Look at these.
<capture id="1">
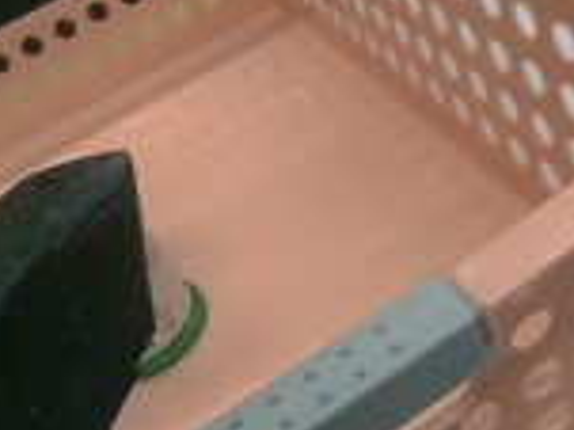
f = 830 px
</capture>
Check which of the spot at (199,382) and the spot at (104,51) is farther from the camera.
The spot at (104,51)
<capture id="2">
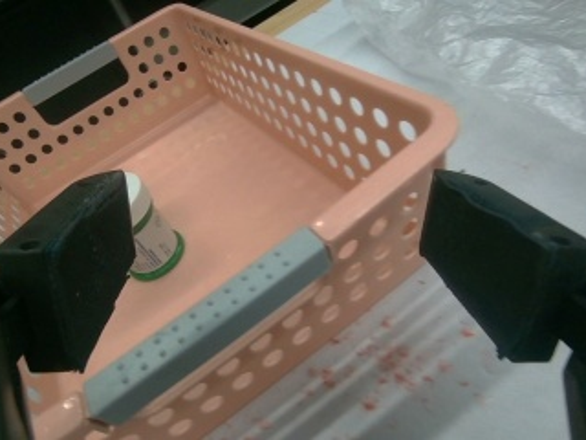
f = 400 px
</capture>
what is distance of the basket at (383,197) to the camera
Around 0.12 m
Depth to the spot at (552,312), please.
Around 0.08 m
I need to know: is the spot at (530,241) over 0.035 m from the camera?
Yes
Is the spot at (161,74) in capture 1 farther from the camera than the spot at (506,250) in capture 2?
Yes
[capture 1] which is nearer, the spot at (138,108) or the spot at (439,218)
The spot at (439,218)
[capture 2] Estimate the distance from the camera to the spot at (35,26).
Around 1.32 m
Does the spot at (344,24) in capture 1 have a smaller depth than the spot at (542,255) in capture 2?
No
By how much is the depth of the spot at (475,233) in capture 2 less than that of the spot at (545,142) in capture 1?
0.12 m
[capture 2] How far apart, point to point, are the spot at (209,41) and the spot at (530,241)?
Around 0.28 m
